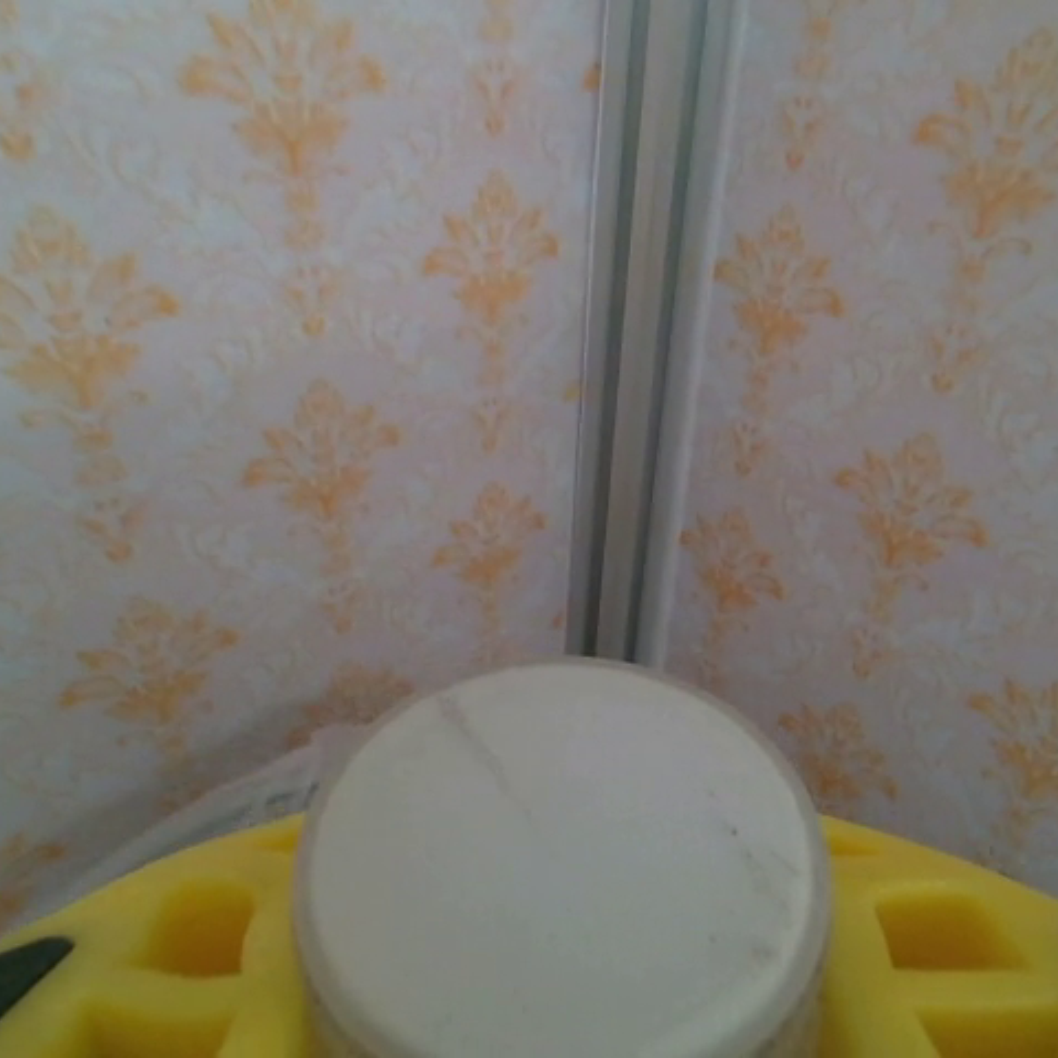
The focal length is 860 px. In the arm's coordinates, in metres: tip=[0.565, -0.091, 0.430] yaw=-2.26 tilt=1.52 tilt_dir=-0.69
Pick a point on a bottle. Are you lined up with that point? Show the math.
Bottle: pixel (563, 849)
Spot straight below the gripper: (578, 845)
Error right in the picture: about -0.002 m
Error up in the picture: about -0.020 m
Picture right, in the arm's axes = (cos(yaw), sin(yaw)) = (cos(-2.26), sin(-2.26)) = (-0.636, -0.772)
Picture up, in the arm's axes = (-sin(yaw), cos(yaw)) = (0.772, -0.636)
Move = error right * picture right + error up * picture up = -0.002 * (-0.636, -0.772) + (-0.020) * (0.772, -0.636) = (-0.014, 0.014) m
Target = tip + move = (0.565, -0.091) + (-0.014, 0.014) = (0.551, -0.077) m
Distance to move = sqrt((-0.014)^2 + 0.014^2) = 0.01980 m
Lined up (within 0.02 m)? 0.01980 < 0.02, so yes
